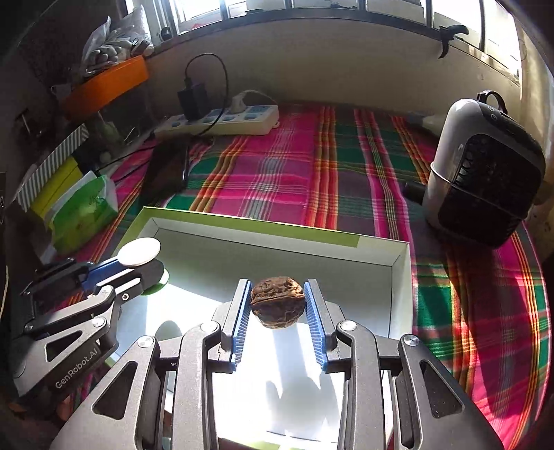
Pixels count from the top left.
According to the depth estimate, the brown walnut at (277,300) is 105 mm from the camera.
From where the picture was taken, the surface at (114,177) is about 323 mm away.
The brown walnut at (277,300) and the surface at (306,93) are 432 mm apart.
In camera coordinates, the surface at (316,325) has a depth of 84 mm.
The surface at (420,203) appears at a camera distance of 194 mm.
